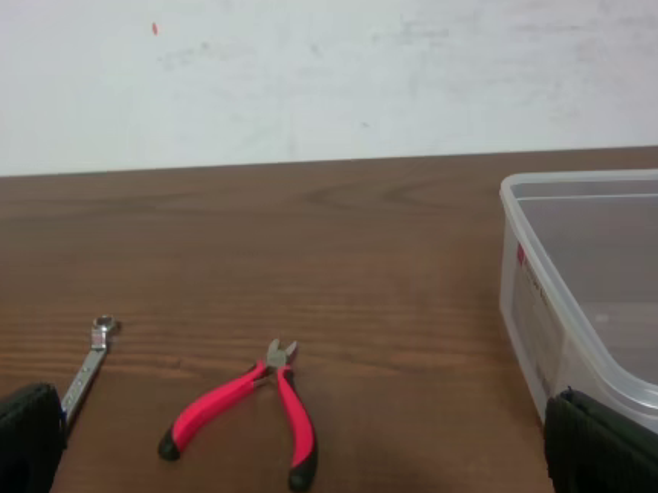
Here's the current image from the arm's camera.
<question>In which lateral direction, left or right, does the silver wrench near (86, 376) sit relative to the gripper?</question>
<answer>left</answer>
<question>how far ahead of the gripper tips is the silver wrench near (86, 376) along its axis
Measure in cm.</question>
<answer>18.0 centimetres along the approach axis.</answer>
